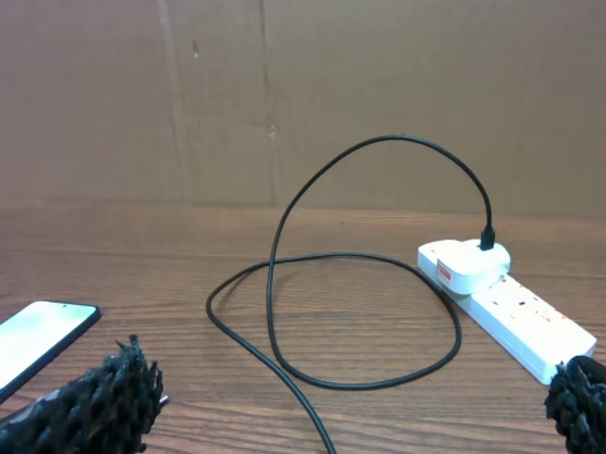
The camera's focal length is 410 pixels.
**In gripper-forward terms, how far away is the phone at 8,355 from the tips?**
~18.8 cm

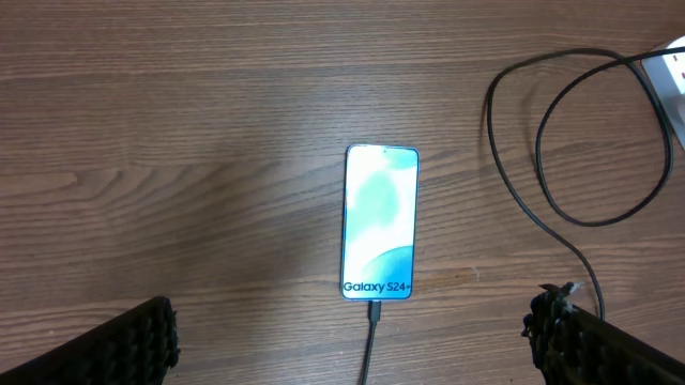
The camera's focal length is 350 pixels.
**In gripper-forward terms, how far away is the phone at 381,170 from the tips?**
~25.7 cm

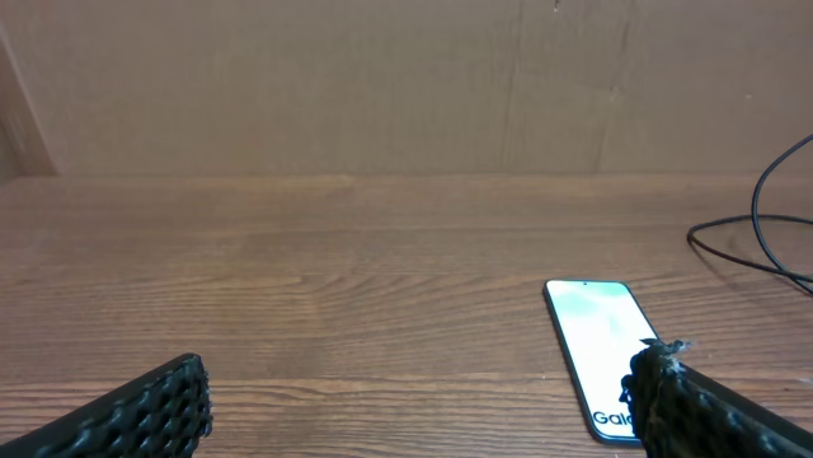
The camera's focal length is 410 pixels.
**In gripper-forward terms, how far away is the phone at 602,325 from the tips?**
~19.5 cm

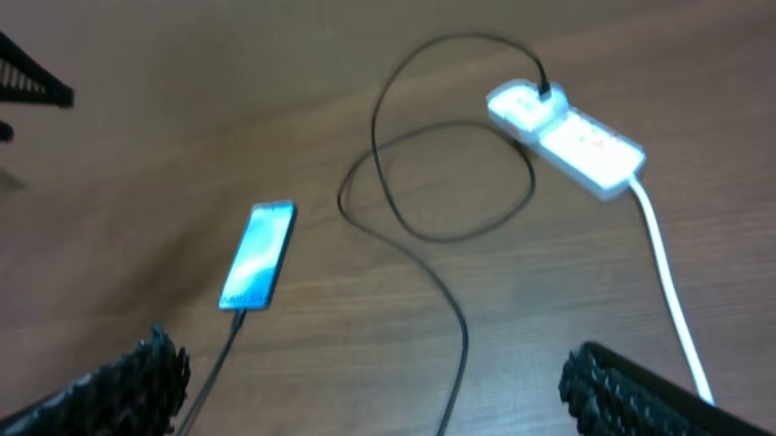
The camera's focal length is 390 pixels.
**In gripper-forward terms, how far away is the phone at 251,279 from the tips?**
~35.2 cm

